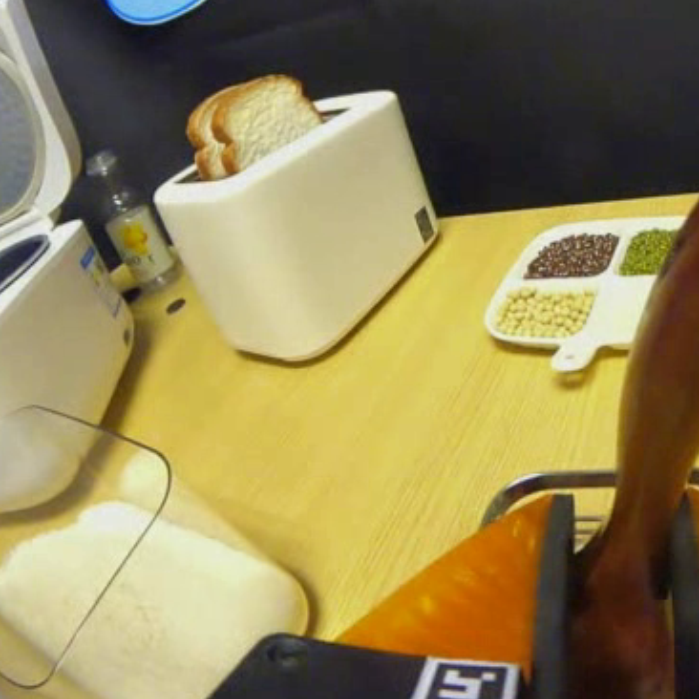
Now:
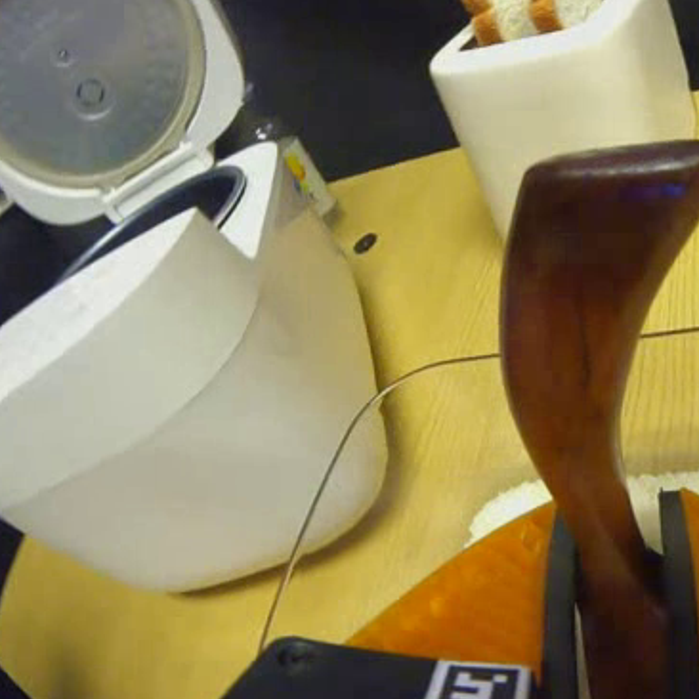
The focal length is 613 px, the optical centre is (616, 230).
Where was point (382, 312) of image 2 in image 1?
[146, 363]
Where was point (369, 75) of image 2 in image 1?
hidden
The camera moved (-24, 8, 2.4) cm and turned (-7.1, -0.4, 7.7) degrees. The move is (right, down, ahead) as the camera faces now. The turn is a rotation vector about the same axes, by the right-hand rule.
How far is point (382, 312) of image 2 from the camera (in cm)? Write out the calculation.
In image 1: (146, 363)
Lens distortion: too large to triangulate
Estimated depth ≈ 43.3 cm
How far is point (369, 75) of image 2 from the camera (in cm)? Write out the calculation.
In image 1: hidden, so can't triangulate
Estimated depth ≈ 67.5 cm
